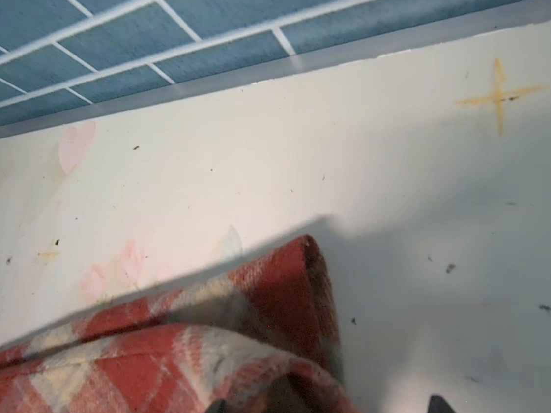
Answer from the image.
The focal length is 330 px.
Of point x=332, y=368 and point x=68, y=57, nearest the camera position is point x=332, y=368.
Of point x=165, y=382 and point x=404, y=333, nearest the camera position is point x=404, y=333.
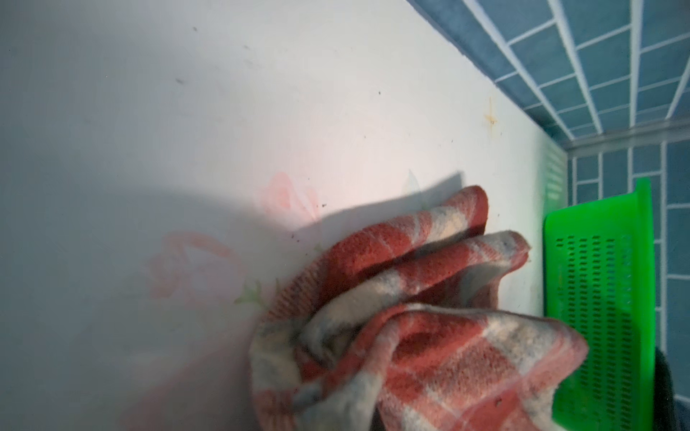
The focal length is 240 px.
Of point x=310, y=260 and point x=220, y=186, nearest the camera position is point x=220, y=186.
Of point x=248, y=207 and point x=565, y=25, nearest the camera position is point x=248, y=207.
